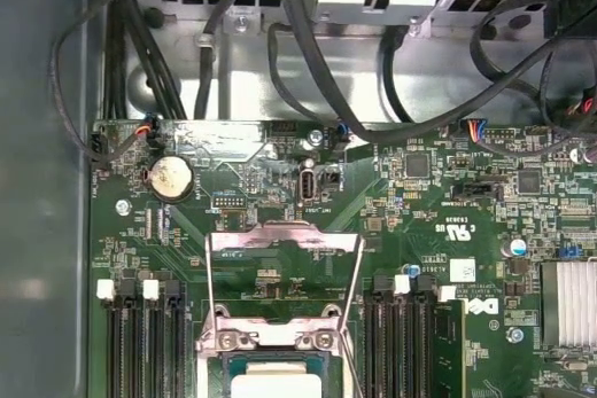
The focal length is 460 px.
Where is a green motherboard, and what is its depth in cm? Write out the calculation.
Position in the image: (451, 225)
Edges: (90, 317), (542, 317)
Size in pixels = 542 - 90 = 452 px
Real size ~ 22.9 cm
Depth = focal length * real size / size in pixels = 460 * 22.9 / 452 = 23.3 cm
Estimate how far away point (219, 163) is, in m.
0.23
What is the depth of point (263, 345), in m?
0.22
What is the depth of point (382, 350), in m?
0.23
